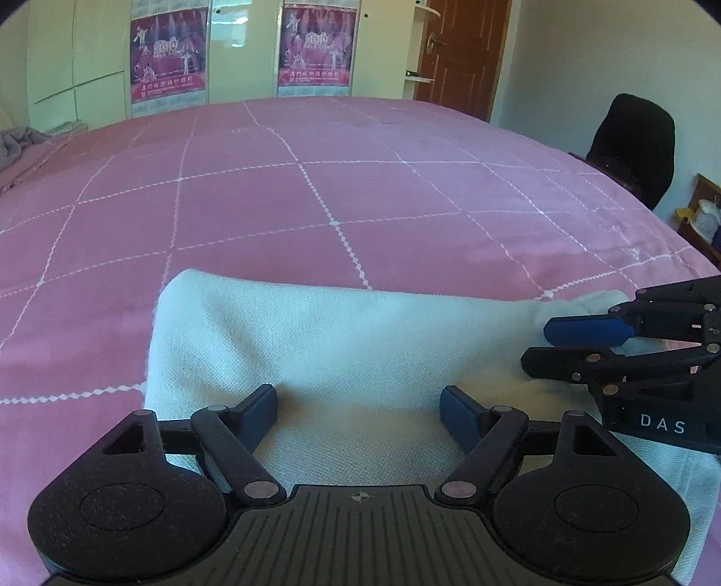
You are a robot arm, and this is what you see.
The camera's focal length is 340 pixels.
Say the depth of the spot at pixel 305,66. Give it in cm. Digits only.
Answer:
144.2
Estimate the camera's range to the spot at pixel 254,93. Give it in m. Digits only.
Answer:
1.444
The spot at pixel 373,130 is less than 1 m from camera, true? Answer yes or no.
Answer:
Yes.
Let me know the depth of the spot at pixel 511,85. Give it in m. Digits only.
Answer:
2.326
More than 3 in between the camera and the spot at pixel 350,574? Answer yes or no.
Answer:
No.
